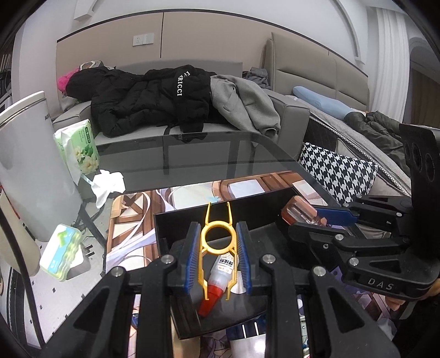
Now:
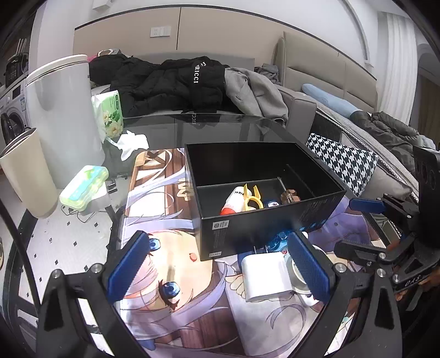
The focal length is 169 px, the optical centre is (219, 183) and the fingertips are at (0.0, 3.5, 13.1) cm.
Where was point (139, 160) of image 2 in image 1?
[115, 208]
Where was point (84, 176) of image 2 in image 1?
[58, 241]
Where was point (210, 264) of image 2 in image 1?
[198, 340]
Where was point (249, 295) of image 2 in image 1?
out of view
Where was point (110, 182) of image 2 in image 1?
[86, 242]
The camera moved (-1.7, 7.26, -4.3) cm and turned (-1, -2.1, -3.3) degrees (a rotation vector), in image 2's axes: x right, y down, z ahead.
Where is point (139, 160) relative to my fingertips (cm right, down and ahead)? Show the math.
Match in image 1: (115, 208)
Lens distortion: too large to triangulate
Depth by eye ≈ 29.6 cm
Right of the camera ≈ -15.1 cm
Down from the camera ≈ -4.3 cm
Offset = (right, down, depth) - fingertips = (-15.1, -4.3, 29.6) - (0.0, 3.5, 13.1) = (-15.1, -7.8, 16.5) cm
Between the fingers? no
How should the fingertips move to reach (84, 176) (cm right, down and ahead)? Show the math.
Match in image 1: (58, 241)
Lens distortion: too large to triangulate
Depth by eye ≈ 18.9 cm
Right of the camera ≈ -19.7 cm
Down from the camera ≈ -0.9 cm
Offset = (right, down, depth) - fingertips = (-19.7, -0.9, 18.9) - (0.0, 3.5, 13.1) = (-19.7, -4.4, 5.8) cm
Between the fingers? no
